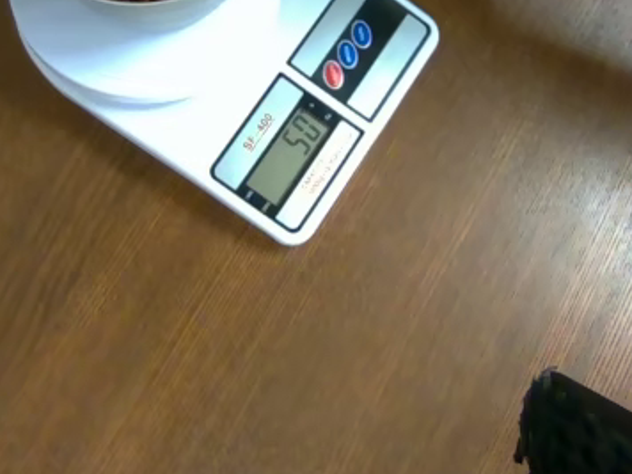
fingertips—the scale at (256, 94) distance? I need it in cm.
Around 22.6 centimetres, I'd say.
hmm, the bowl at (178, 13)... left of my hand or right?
Hmm, left.
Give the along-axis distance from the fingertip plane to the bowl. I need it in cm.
Looks like 20.1 centimetres.
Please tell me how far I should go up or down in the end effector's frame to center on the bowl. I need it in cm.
Nudge it 3.1 centimetres up.
